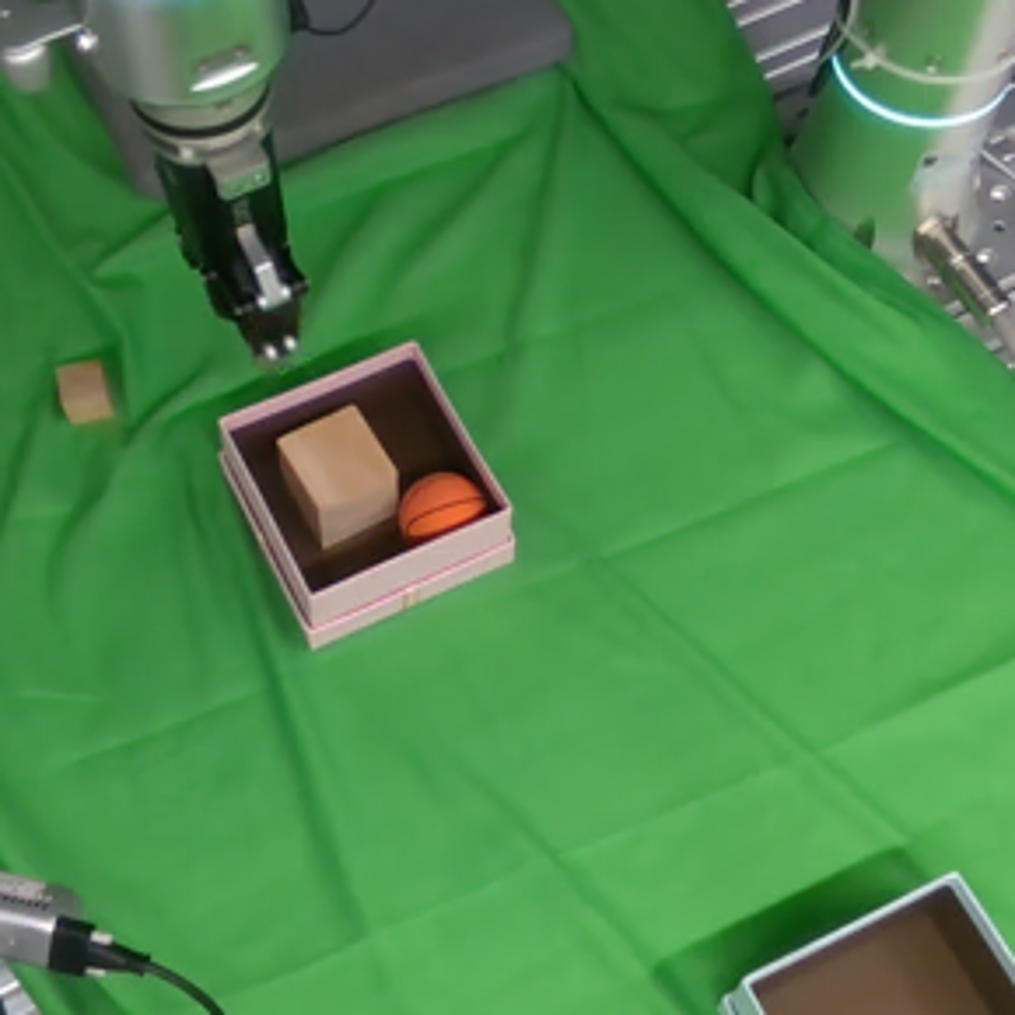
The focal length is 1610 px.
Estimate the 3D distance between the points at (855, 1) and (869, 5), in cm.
1.7
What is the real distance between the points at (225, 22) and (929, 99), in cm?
53.8
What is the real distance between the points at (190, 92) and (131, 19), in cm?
4.5
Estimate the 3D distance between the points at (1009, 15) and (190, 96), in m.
0.544
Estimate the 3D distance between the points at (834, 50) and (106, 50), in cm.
55.4
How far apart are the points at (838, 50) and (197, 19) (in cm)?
53.3
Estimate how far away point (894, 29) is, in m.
1.025
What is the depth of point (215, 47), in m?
0.717
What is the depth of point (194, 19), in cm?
70.1
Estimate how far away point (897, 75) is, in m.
1.052
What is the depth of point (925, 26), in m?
1.010
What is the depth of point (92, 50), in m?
0.735
